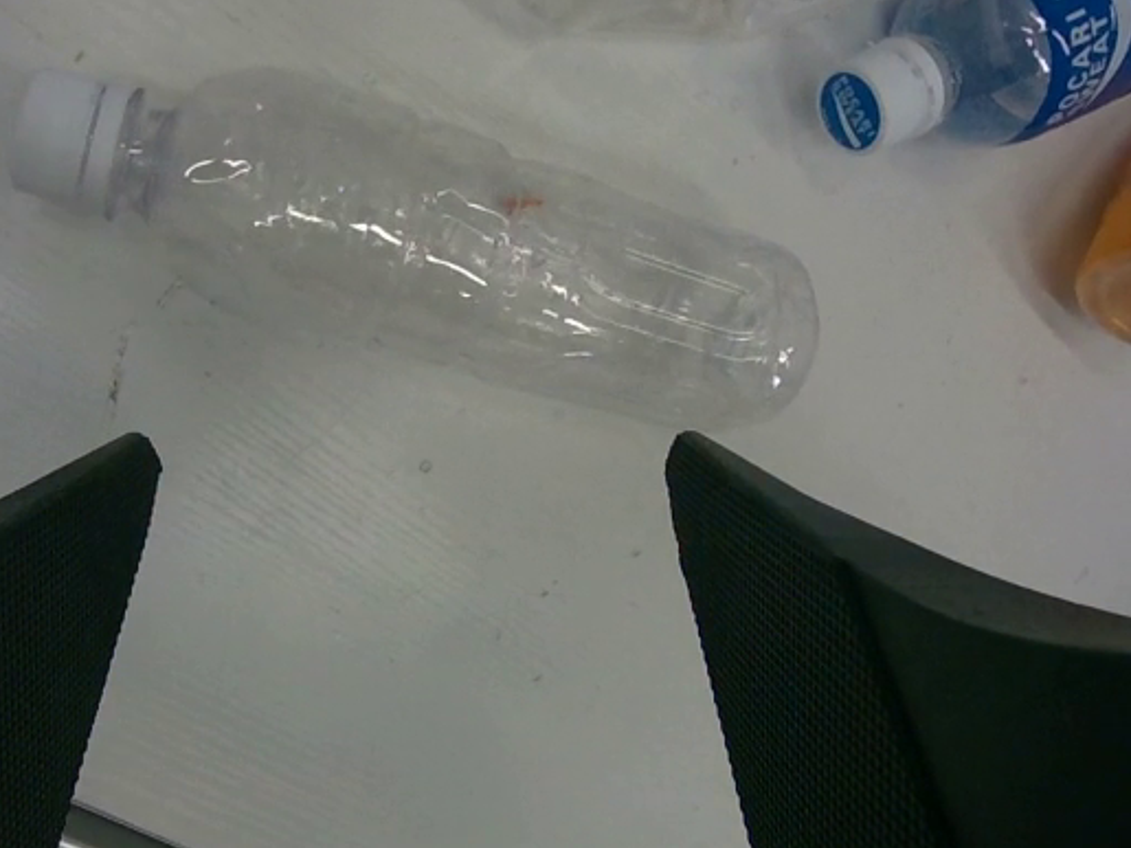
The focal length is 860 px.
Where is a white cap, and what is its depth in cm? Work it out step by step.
Pixel: (73, 115)
Edge pixels: (55, 203), (81, 78)
Apparent size = √((81 − 55)² + (203 − 78)²) = 128 px
Real size ≈ 2.9 cm
Depth = focal length × real size ÷ apparent size = 860 × 2.9 ÷ 128 = 19.5 cm
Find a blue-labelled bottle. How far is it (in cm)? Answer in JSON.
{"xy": [1006, 45], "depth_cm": 24.6}
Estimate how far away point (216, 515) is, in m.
0.26
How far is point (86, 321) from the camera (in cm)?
23.8
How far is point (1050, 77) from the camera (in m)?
0.24
